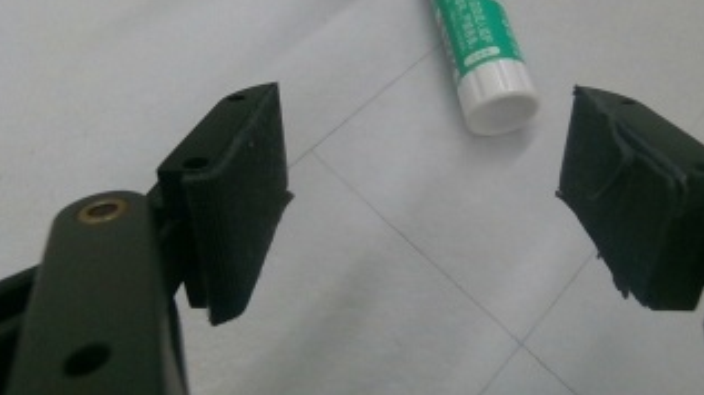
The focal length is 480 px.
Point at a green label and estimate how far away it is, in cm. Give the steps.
Position in the image: (469, 9)
Opposite edges: (441, 21), (497, 0)
Size in the image = √((497 − 441)² + (21 − 0)²) = 60 px
True size ≈ 2.1 cm
Distance from the camera = focal length × true size ÷ size in the image = 480 × 2.1 ÷ 60 = 16.8 cm
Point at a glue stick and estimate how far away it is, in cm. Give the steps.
Position in the image: (496, 92)
Opposite edges: (442, 30), (503, 9)
Size in the image = √((503 − 442)² + (30 − 9)²) = 65 px
True size ≈ 2.2 cm
Distance from the camera = focal length × true size ÷ size in the image = 480 × 2.2 ÷ 65 = 16.2 cm
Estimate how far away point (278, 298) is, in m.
0.146
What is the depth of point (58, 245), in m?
0.065
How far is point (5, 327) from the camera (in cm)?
6.3
